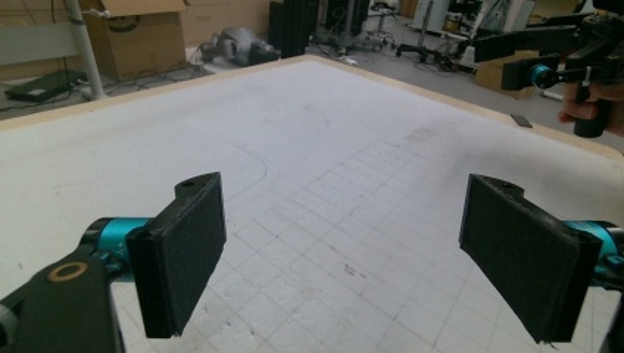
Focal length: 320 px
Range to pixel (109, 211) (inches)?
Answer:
9.3 in
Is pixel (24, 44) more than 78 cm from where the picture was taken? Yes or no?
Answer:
yes
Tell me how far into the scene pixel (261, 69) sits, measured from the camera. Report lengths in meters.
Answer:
0.569 m
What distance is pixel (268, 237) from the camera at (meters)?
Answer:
0.231 m
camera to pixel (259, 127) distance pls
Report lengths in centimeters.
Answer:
37.1 cm
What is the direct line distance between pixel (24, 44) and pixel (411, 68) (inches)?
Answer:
111.1 in
